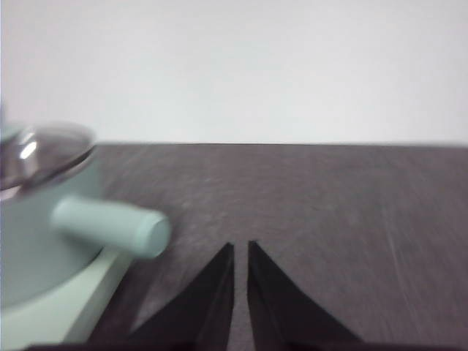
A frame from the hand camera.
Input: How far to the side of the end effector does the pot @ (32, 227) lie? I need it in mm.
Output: 148mm left to line up with the pot @ (32, 227).
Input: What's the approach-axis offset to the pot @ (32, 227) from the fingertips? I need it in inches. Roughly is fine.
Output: Roughly 4in.
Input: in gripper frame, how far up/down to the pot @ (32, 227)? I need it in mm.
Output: The up/down move of the end effector in its own frame that lines it up with the pot @ (32, 227) is 48mm down.
